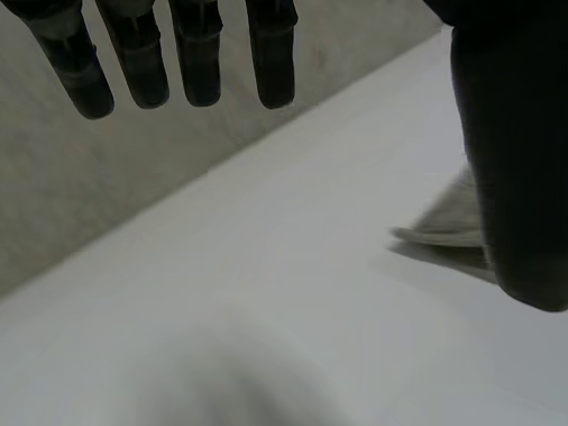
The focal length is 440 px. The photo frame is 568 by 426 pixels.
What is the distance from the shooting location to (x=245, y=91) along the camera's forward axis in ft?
2.42

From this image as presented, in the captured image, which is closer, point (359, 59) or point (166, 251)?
point (166, 251)

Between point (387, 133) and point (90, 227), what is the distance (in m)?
0.44

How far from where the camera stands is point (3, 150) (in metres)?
0.57

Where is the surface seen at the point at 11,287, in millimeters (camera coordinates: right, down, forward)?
(-375, 102, 597)

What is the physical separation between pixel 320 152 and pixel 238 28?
0.27 meters

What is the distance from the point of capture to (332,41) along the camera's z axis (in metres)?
0.81

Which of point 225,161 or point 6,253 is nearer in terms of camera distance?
point 6,253

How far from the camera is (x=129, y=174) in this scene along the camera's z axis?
2.164 feet

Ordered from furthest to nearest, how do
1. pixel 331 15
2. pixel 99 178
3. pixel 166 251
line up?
pixel 331 15
pixel 99 178
pixel 166 251

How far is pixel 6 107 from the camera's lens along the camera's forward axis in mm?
562

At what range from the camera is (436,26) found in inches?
37.19

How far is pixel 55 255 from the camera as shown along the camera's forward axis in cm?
62.1

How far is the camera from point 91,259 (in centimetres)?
59.0

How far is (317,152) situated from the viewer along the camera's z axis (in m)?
0.59

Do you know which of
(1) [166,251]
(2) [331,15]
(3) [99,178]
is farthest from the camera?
(2) [331,15]

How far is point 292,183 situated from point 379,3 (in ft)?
1.69

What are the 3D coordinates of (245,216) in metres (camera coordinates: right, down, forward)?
(-0.045, 0.004, 0.509)

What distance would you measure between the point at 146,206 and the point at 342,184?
0.34 meters

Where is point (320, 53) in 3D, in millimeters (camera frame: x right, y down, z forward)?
(65, -286, 802)

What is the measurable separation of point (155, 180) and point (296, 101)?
289mm

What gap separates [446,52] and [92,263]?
674mm

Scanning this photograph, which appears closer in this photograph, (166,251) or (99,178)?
(166,251)
